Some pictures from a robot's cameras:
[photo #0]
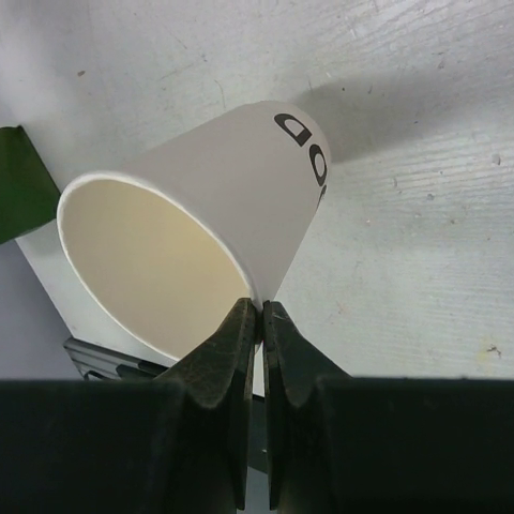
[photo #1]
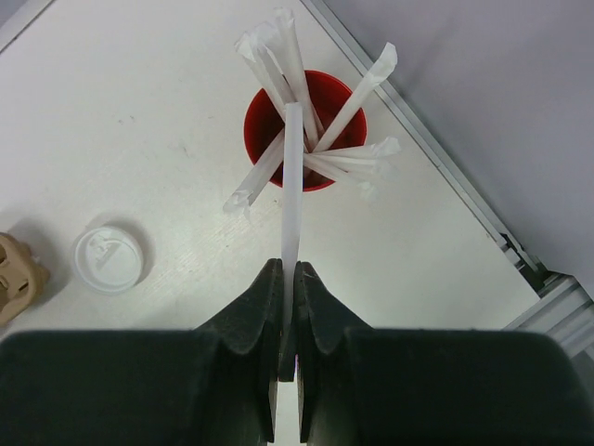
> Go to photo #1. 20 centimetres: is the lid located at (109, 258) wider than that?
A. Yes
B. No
B. No
